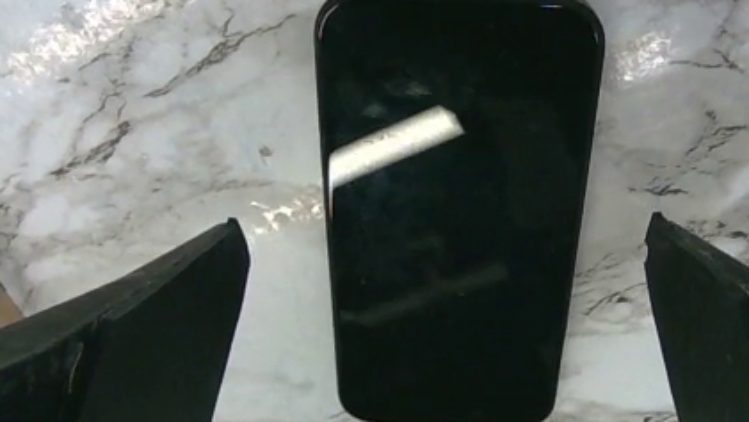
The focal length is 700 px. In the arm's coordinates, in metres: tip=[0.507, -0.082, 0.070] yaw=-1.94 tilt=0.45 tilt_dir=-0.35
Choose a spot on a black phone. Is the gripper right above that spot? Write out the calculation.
Black phone: at (456, 202)
Spot straight below the gripper: (451, 152)
Error right in the image: about 0.000 m
Error up in the image: about -0.015 m
Image right, in the arm's axes = (cos(yaw), sin(yaw)) = (cos(-1.94), sin(-1.94)) = (-0.361, -0.933)
Image up, in the arm's axes = (-sin(yaw), cos(yaw)) = (0.933, -0.361)
Move = error right * image right + error up * image up = 0.000 * (-0.361, -0.933) + (-0.015) * (0.933, -0.361) = (-0.014, 0.005) m
New position = tip + move = (0.507, -0.082) + (-0.014, 0.005) = (0.493, -0.077) m
Length of the move = sqrt((-0.014)^2 + 0.005^2) = 0.015 m
Lined up (within 0.02 m)? 0.015 < 0.02, so yes
